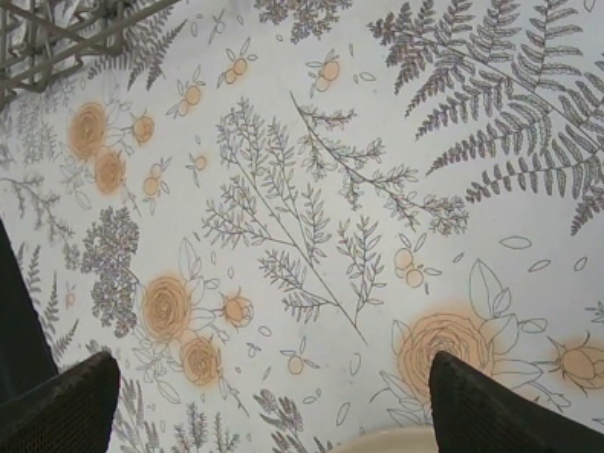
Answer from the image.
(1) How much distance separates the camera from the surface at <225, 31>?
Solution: 35.8 centimetres
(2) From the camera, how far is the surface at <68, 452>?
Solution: 10.9 centimetres
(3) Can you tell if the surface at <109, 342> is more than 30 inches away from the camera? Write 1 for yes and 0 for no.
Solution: 0
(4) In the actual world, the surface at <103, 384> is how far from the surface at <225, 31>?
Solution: 27.0 centimetres
